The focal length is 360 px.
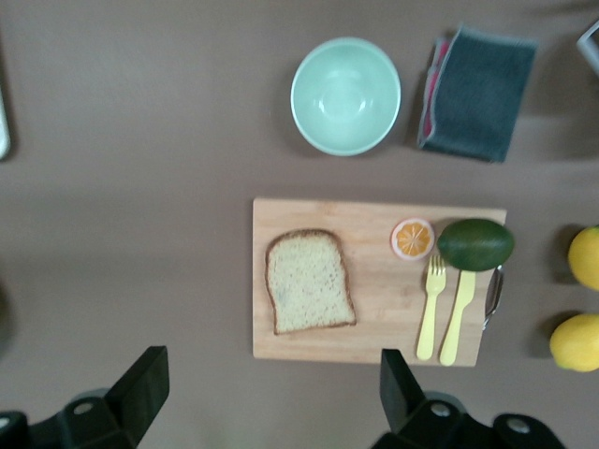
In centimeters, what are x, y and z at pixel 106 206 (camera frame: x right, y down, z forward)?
(-26.8, -2.7, 49.3)

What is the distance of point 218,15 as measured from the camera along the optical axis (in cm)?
42.8

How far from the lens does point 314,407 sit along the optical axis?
1.871 ft

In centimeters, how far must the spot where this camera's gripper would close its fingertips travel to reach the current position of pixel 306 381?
43.4

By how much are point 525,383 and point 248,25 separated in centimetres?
64.5

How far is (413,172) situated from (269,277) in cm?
23.8

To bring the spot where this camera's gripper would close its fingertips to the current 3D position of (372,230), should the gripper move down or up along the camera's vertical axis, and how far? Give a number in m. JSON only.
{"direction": "up", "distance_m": 0.054}

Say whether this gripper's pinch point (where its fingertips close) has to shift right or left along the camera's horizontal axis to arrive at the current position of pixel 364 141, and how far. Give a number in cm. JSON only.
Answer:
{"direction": "right", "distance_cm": 8.4}

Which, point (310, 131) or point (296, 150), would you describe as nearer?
point (310, 131)

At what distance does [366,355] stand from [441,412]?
457mm

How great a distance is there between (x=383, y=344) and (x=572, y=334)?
0.828ft

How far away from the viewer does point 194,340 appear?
1.786 ft

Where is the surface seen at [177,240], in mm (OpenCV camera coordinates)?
(-173, 21, 503)

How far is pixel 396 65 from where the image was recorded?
0.438 metres

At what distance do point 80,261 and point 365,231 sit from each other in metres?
0.405

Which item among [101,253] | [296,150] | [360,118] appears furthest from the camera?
[101,253]

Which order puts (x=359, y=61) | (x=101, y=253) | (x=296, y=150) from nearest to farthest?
1. (x=359, y=61)
2. (x=296, y=150)
3. (x=101, y=253)

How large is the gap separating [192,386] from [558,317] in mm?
561

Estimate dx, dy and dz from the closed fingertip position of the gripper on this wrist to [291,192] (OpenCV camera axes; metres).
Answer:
(-0.003, -0.105, 0.318)

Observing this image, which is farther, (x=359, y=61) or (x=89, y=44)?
(x=89, y=44)

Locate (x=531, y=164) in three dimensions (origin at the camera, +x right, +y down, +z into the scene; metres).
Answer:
(0.298, -0.080, 0.466)

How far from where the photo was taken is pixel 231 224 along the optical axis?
1.626 feet

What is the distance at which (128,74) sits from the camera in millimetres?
447

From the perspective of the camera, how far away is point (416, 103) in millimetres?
449

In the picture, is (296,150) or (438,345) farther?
(438,345)

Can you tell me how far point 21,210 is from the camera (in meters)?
0.497

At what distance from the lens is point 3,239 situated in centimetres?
50.9
